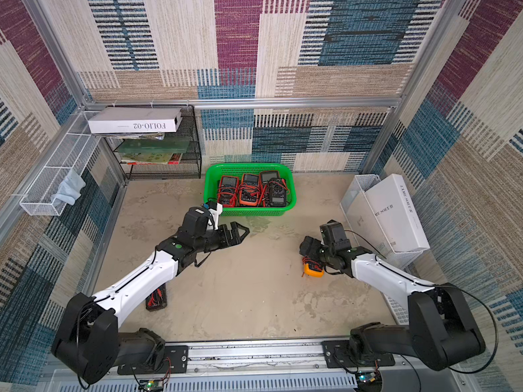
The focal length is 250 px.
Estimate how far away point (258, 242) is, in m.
1.021
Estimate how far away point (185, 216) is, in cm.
63.2
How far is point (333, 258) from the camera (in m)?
0.687
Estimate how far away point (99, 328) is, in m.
0.405
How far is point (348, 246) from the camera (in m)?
0.711
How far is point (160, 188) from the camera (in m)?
1.192
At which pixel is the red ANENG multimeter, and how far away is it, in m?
(267, 176), 1.085 m
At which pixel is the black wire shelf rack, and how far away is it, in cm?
(192, 163), 103.4 cm
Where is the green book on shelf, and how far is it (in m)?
(140, 150), 0.964 m
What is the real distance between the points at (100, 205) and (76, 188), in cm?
37.4
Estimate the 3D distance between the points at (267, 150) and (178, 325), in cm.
80.3
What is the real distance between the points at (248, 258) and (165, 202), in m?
0.459
